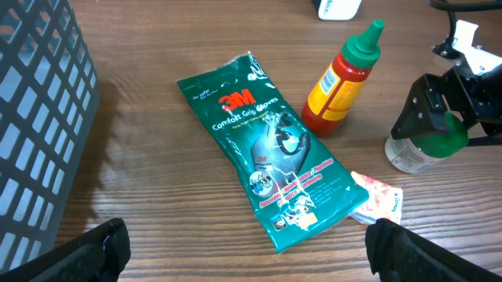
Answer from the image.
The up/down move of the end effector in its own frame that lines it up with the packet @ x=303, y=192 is 125 millimetres down.
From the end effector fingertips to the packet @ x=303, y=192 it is 235 millimetres.
